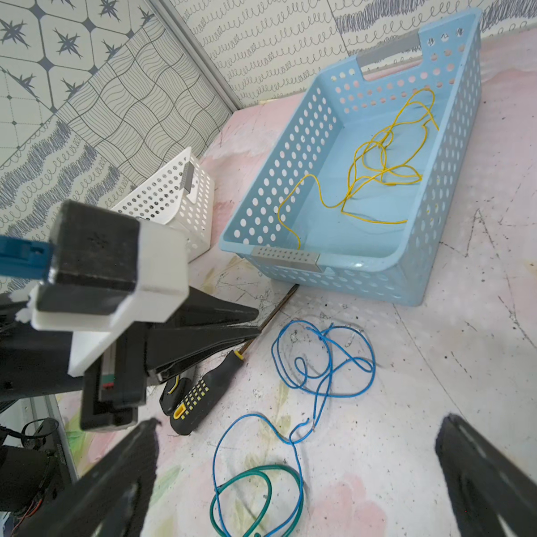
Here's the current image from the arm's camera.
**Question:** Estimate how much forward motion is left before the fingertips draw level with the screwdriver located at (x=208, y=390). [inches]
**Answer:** 6 inches

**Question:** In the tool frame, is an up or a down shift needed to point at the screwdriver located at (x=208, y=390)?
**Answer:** down

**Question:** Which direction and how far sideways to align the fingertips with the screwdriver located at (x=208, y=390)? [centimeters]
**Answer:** 9 centimeters left

